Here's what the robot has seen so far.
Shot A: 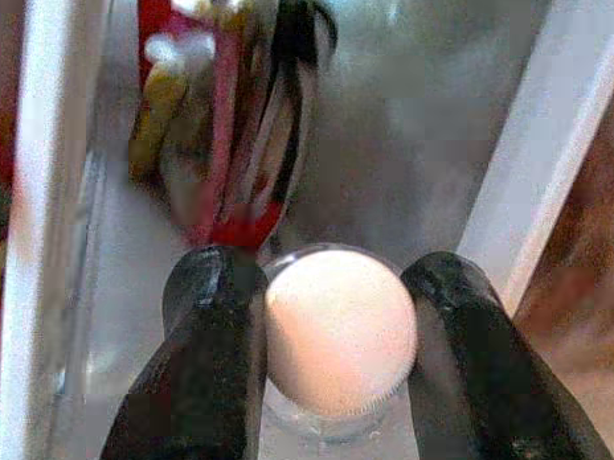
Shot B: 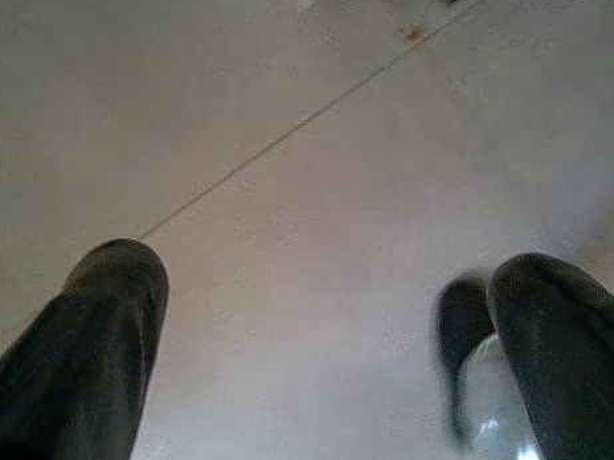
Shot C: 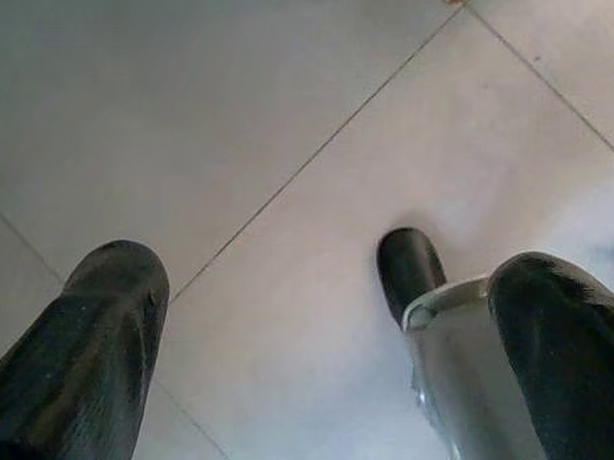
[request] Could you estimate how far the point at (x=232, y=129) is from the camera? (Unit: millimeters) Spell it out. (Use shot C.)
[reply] Six hundred five millimetres.
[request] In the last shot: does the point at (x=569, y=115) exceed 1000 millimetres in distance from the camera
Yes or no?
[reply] No.
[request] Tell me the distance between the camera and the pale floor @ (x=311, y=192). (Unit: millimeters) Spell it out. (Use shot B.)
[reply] Five hundred ninety millimetres.
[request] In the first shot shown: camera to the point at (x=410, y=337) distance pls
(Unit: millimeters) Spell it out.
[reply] Eighty-eight millimetres.
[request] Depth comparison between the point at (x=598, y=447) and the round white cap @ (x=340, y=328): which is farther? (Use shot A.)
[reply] The round white cap @ (x=340, y=328).
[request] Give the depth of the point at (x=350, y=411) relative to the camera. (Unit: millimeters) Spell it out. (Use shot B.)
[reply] Five hundred ninety-nine millimetres.
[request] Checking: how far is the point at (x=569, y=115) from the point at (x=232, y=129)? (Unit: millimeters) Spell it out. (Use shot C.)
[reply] Three hundred sixty-one millimetres.
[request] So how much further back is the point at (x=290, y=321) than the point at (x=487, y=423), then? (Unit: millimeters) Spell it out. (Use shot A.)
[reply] Twenty-seven millimetres.
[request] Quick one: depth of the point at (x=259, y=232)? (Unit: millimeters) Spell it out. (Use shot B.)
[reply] Five hundred ninety-six millimetres.
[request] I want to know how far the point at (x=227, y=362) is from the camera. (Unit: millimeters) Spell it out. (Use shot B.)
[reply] Six hundred five millimetres.
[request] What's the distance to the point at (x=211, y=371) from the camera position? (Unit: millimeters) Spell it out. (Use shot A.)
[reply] Sixty-four millimetres.
